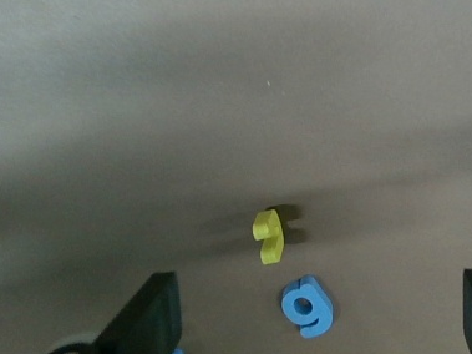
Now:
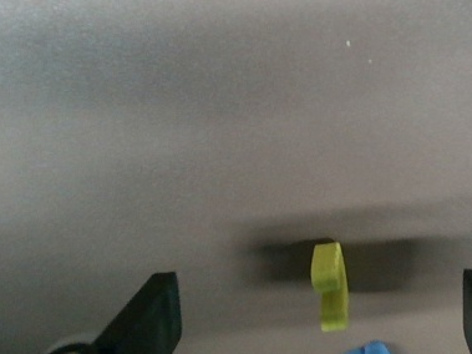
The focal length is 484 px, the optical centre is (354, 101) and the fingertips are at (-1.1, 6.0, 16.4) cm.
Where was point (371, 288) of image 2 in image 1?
[300, 234]
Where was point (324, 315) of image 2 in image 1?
[264, 255]
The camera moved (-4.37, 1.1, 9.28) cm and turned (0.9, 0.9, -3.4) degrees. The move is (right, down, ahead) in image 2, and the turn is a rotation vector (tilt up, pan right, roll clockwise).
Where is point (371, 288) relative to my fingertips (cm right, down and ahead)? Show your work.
In image 1: (300, 234)
Lens distortion: small
With the camera's turn undone = (300, 234) rotated by (-0.9, -0.9, 3.4) degrees = (284, 239)
Disparity in x = 284 − 371 = -87 px
Pixels from centre = 284 − 354 = -70 px
Depth = (focal length × move right − pixels from centre × move ahead) / disparity = (484 × (-4.37) − (-70) × 9.28) / (-87) = (-2115.08 − (-649.6)) / (-87) = -1465.48 / (-87) = 16.8 cm
Right of the camera = (x − centre x) × depth / focal length = (371 − 354) × 16.8 / 484 = 0.6 cm
Down from the camera = (y − centre y) × depth / focal length = (288 − 101) × 16.8 / 484 = 6.5 cm
From the fingertips = (right, down, depth) − fingertips = (0.6, 6.5, 16.8) − (-1.1, 6.0, 16.4) = (1.7, 0.5, 0.4) cm
Would the fingertips close on that exact spot? yes
